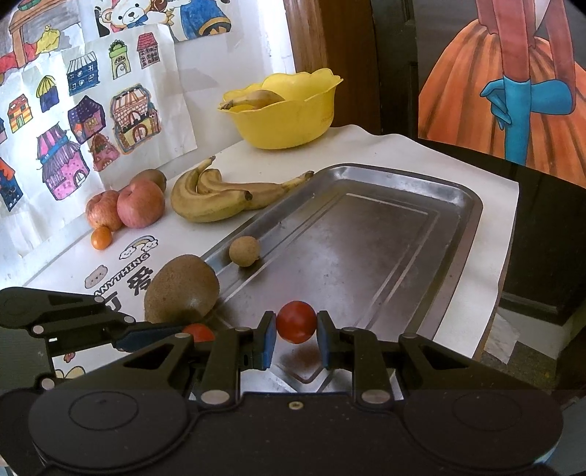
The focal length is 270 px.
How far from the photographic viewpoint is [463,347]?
0.503 feet

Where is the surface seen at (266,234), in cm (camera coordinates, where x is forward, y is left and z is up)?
(28.0, 3.1, 1.8)

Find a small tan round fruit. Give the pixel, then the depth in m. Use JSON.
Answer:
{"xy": [244, 250], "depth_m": 0.236}

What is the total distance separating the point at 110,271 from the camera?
278 mm

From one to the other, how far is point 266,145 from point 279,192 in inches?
6.20

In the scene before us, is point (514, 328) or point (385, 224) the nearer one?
point (385, 224)

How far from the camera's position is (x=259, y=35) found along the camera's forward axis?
1.458ft

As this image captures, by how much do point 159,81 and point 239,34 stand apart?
0.651ft

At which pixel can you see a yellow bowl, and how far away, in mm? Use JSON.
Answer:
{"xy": [284, 117], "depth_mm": 367}

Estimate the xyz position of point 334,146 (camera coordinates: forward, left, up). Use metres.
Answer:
(0.425, -0.064, 0.174)

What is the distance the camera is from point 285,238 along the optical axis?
0.886 ft

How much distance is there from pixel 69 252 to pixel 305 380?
0.416 meters

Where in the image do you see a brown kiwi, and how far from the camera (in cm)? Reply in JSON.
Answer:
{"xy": [181, 289], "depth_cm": 18.4}

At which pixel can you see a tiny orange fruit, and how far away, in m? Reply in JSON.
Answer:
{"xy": [101, 238], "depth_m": 0.306}

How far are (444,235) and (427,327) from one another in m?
0.113

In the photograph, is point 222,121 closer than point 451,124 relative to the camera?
Yes

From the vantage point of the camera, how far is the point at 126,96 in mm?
322

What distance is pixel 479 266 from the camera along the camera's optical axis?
0.669 ft

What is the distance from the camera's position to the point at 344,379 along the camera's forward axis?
0.154 metres

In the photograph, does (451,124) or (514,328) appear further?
(514,328)

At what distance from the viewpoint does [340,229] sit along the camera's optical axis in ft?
0.871
